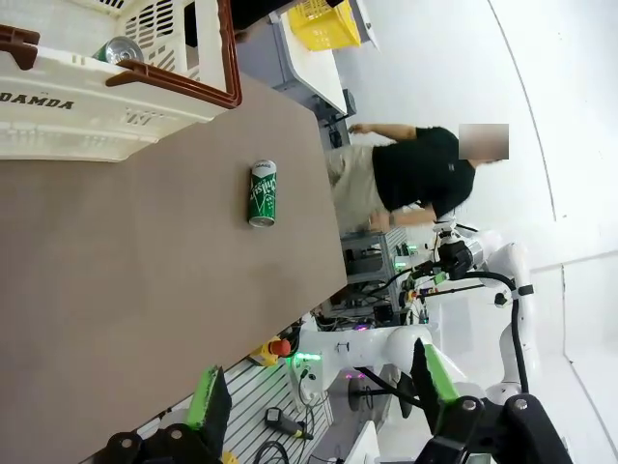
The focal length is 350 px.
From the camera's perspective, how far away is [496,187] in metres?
3.514

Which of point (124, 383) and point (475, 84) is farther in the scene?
point (475, 84)

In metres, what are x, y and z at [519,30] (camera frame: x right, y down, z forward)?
(2.380, -2.351, 2.966)

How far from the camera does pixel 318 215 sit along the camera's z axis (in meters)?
1.006

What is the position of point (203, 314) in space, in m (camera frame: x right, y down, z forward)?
(-0.166, 0.119, 0.524)

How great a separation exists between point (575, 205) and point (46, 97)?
4.218 meters

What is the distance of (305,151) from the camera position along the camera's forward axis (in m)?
1.005

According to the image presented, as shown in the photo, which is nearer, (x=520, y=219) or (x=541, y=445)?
(x=541, y=445)

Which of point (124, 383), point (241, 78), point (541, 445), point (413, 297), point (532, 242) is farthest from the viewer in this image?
point (532, 242)

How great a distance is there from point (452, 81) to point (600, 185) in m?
2.066

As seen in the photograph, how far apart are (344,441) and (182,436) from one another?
349.6cm

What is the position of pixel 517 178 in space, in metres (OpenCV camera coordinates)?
(2.287, -0.661, 3.374)

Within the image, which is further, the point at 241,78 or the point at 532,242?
the point at 532,242

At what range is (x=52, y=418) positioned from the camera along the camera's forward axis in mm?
264

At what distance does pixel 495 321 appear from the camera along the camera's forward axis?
344.4 cm

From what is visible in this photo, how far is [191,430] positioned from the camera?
0.091 meters

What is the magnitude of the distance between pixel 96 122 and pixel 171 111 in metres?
0.076

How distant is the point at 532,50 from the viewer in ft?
9.699

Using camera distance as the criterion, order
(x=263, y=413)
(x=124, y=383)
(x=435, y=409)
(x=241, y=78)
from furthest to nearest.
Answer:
(x=263, y=413) > (x=241, y=78) > (x=124, y=383) > (x=435, y=409)

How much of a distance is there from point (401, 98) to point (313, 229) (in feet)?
11.580

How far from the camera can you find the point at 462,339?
241.7 centimetres

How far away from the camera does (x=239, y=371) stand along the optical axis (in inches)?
30.98

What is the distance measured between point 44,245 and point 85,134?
12.8 centimetres
